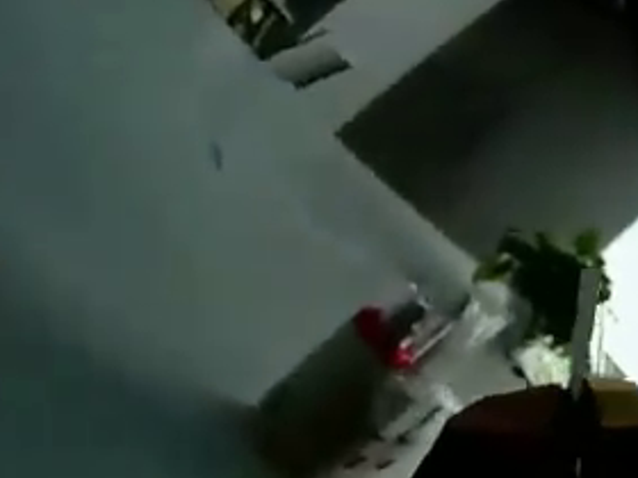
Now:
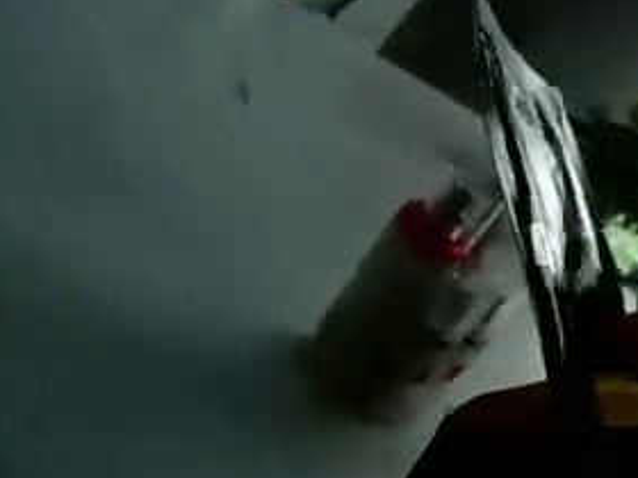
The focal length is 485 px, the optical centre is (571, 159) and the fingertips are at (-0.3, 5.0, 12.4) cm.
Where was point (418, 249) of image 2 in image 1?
[371, 351]
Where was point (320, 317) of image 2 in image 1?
[263, 393]
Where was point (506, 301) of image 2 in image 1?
[442, 409]
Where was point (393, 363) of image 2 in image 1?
[332, 446]
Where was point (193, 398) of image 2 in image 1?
[150, 441]
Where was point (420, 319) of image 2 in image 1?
[364, 412]
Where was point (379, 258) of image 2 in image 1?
[331, 352]
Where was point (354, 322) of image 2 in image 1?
[301, 403]
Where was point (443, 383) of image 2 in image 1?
[373, 470]
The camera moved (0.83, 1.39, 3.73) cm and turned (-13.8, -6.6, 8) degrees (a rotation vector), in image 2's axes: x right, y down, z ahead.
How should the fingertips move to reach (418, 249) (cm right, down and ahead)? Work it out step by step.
In image 1: (371, 351)
Lens distortion: too large to triangulate
Estimated depth ≈ 24.8 cm
Right of the camera ≈ -8.2 cm
Down from the camera ≈ 4.8 cm
From the fingertips = (right, down, depth) - fingertips = (-8.2, 4.8, 24.8) - (-0.3, 5.0, 12.4) = (-7.9, -0.2, 12.4) cm
If I closed now, would that point be between the fingertips? no
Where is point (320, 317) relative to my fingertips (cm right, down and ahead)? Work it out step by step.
In image 1: (263, 393)
Lens distortion: too large to triangulate
Estimated depth ≈ 29.8 cm
Right of the camera ≈ -17.9 cm
Down from the camera ≈ 11.3 cm
From the fingertips = (right, down, depth) - fingertips = (-17.9, 11.3, 29.8) - (-0.3, 5.0, 12.4) = (-17.6, 6.3, 17.4) cm
If I closed now, would that point be between the fingertips? no
